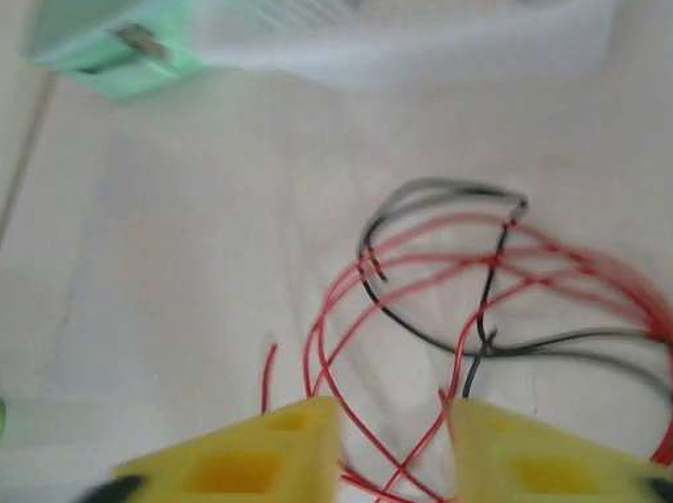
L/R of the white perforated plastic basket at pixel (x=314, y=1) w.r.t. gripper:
left
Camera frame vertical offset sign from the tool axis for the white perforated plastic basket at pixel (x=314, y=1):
up
